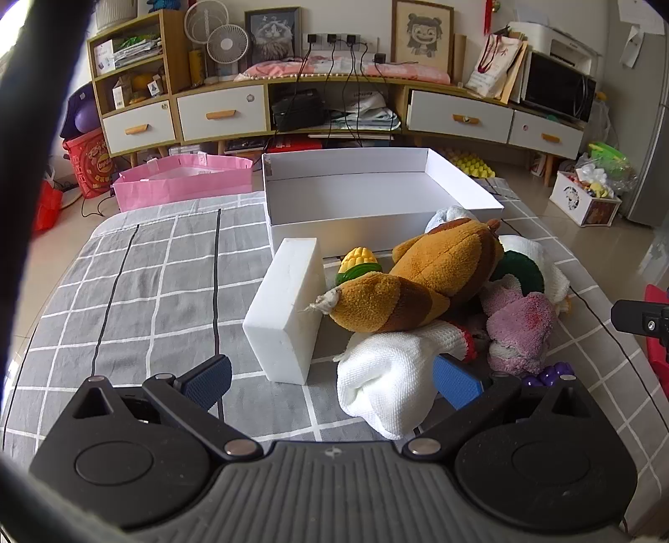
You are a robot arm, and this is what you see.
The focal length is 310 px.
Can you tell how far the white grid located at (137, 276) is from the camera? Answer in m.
0.30
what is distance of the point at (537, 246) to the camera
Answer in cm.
24
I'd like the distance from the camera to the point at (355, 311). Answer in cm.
16
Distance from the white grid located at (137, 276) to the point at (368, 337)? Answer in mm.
259
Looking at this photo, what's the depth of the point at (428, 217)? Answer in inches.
12
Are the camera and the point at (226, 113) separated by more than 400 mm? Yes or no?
Yes.
